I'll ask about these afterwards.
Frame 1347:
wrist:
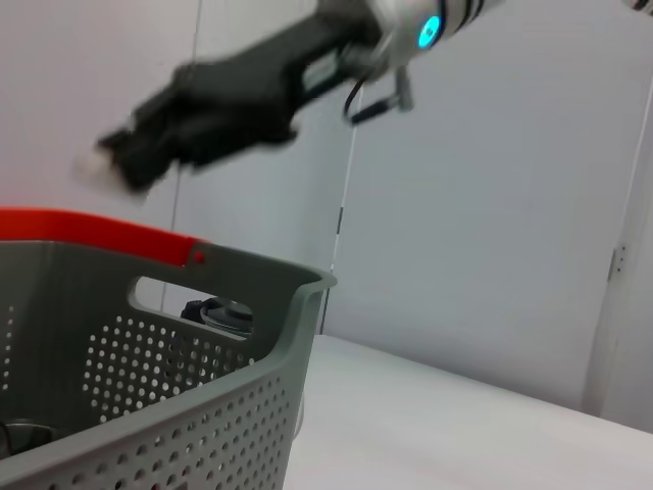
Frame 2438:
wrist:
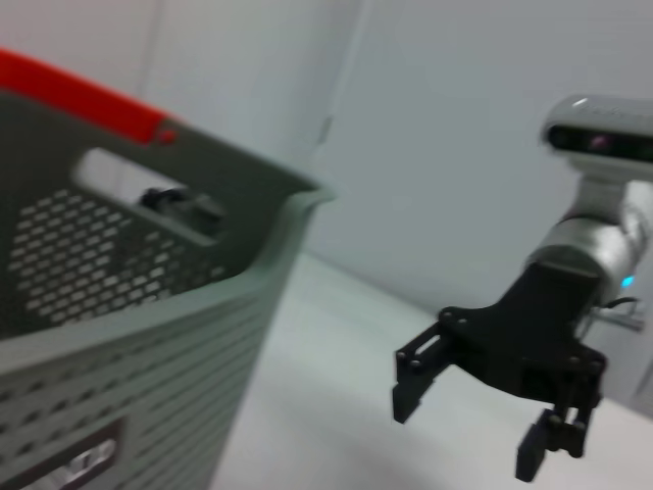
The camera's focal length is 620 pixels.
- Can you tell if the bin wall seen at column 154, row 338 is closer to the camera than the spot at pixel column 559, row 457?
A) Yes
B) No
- A) Yes
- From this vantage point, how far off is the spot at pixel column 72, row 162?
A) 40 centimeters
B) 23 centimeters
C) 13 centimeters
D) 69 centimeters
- A) 40 centimeters
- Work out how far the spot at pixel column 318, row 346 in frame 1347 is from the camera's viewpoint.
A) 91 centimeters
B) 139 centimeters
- A) 91 centimeters
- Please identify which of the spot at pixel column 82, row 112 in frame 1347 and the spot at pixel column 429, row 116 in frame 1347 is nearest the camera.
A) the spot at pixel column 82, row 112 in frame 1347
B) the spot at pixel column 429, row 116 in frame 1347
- A) the spot at pixel column 82, row 112 in frame 1347
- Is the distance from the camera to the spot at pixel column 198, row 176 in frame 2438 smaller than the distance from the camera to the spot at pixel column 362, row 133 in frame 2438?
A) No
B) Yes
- B) Yes
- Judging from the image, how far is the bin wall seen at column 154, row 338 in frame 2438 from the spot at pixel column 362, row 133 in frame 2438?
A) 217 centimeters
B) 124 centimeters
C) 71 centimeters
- C) 71 centimeters
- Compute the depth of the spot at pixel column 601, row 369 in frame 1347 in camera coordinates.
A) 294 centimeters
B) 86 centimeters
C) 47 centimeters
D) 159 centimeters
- B) 86 centimeters
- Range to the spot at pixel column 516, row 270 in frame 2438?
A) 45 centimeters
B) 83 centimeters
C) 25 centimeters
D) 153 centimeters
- B) 83 centimeters
